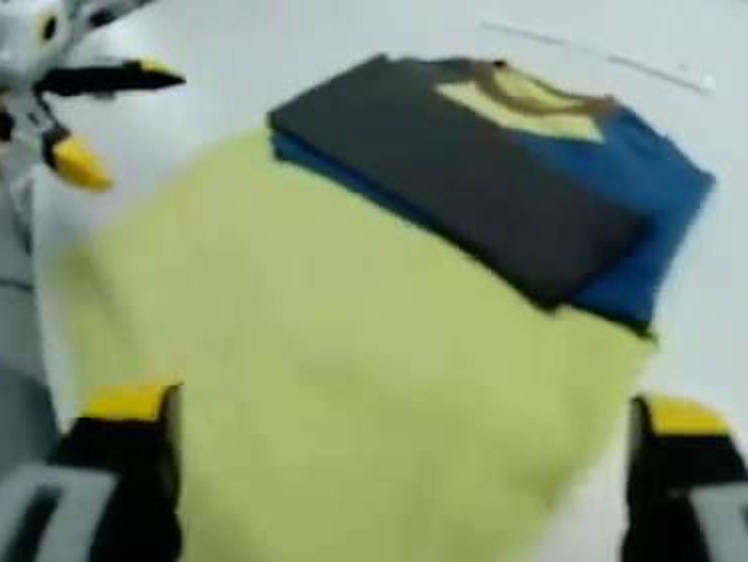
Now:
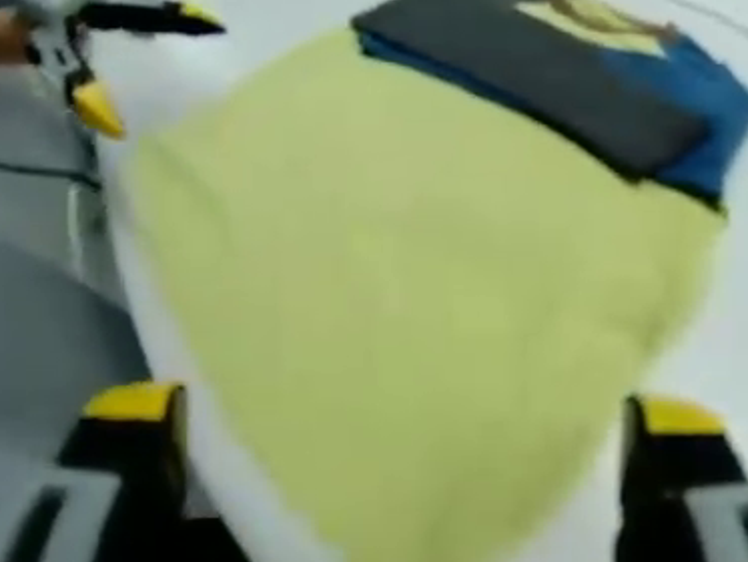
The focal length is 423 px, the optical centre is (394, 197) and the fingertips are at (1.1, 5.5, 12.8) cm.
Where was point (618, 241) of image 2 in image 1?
[523, 386]
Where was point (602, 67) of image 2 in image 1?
[526, 161]
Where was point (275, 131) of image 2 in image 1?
[184, 252]
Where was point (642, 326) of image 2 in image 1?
[544, 482]
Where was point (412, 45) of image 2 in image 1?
[322, 147]
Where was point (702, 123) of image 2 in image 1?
[636, 222]
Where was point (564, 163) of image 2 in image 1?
[472, 290]
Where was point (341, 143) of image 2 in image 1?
[242, 270]
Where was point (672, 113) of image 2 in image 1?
[601, 214]
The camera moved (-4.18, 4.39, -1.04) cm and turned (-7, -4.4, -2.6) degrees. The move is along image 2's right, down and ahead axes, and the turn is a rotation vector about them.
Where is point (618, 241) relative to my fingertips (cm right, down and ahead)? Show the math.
Match in image 1: (523, 386)
Lens distortion: too large to triangulate
Estimated depth ≈ 18.1 cm
Right of the camera ≈ 10.7 cm
Down from the camera ≈ 2.1 cm
Offset = (right, down, depth) - fingertips = (10.7, 2.1, 18.1) - (1.1, 5.5, 12.8) = (9.6, -3.4, 5.3) cm
Between the fingers? no
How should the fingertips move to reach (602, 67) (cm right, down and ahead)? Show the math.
Match in image 1: (526, 161)
Lens distortion: too large to triangulate
Estimated depth ≈ 27.5 cm
Right of the camera ≈ 15.4 cm
Down from the camera ≈ -9.6 cm
Offset = (right, down, depth) - fingertips = (15.4, -9.6, 27.5) - (1.1, 5.5, 12.8) = (14.3, -15.1, 14.7) cm
Between the fingers? no
